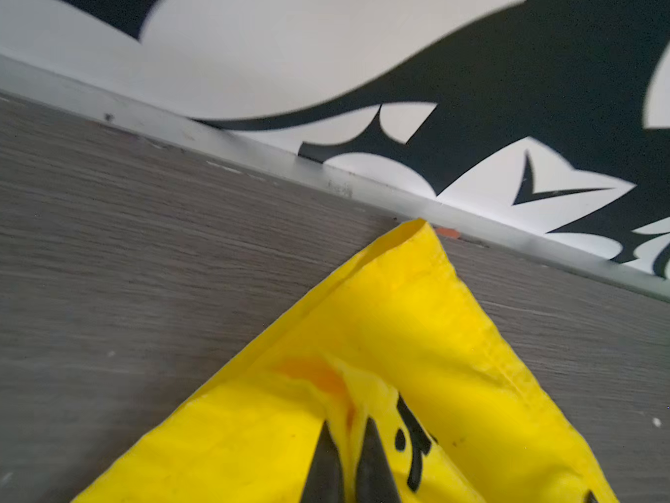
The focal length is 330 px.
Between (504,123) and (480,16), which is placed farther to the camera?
(504,123)

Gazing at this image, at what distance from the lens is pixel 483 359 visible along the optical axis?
0.224m

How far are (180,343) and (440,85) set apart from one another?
0.193 metres

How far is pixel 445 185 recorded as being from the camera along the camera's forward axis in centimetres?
26.3

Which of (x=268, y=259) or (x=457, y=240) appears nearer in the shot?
(x=268, y=259)

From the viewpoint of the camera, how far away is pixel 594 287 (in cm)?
29.4

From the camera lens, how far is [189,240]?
0.189 meters

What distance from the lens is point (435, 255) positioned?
0.228 meters

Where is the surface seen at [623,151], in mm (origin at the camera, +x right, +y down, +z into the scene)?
(189, -61, 210)

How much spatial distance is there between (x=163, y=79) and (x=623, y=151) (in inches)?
11.65

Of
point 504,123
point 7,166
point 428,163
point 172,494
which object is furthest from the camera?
point 428,163

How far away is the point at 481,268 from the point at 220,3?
231 mm

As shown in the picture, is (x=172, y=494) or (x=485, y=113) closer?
(x=172, y=494)

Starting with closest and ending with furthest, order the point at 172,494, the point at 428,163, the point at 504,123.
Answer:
the point at 172,494, the point at 504,123, the point at 428,163

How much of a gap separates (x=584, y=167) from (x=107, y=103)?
0.314m

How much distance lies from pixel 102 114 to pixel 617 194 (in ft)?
1.181

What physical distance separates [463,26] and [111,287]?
0.688ft

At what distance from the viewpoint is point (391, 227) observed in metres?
0.236

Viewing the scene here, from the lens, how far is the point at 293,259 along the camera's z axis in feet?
0.679

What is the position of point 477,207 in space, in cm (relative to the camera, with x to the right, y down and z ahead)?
(12.6, -3.6, 28.6)

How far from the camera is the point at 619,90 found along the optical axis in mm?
172

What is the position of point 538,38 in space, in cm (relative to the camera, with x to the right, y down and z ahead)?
(9.7, -9.5, 15.4)

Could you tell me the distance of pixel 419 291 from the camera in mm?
223
